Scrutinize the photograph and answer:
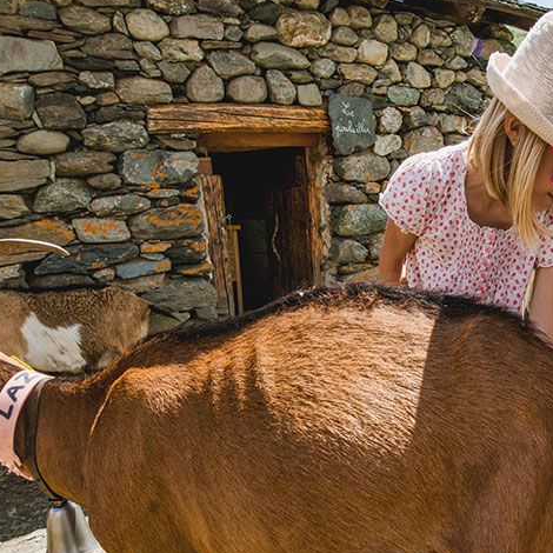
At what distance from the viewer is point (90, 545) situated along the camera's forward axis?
8.49 feet

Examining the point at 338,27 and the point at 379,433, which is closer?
the point at 379,433

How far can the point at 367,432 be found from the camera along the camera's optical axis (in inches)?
65.6

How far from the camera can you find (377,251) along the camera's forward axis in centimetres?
759

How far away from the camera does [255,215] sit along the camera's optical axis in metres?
9.82

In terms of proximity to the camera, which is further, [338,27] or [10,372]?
[338,27]

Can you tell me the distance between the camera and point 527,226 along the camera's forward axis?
7.24 ft

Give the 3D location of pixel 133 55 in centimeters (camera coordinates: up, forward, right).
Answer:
(207, 607, -133)

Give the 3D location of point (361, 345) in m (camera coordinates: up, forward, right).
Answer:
(-0.22, 1.84, 0.27)

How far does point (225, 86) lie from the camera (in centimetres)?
651

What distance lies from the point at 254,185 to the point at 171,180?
11.1 feet

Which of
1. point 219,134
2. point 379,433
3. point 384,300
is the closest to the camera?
point 379,433

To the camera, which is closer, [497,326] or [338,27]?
[497,326]

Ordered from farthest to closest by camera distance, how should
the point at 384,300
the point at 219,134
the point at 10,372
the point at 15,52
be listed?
the point at 219,134 → the point at 15,52 → the point at 10,372 → the point at 384,300

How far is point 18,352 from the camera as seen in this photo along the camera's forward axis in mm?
5560

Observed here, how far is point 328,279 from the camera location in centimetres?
737

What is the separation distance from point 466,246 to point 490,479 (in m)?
1.18

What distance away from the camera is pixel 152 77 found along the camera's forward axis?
6.14 metres

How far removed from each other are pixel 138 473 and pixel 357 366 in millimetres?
868

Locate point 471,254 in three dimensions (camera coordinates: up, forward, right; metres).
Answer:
(0.09, 2.51, 0.84)

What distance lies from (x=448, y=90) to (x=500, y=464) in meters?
7.26

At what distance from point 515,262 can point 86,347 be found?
4534mm

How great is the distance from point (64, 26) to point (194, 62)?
120cm
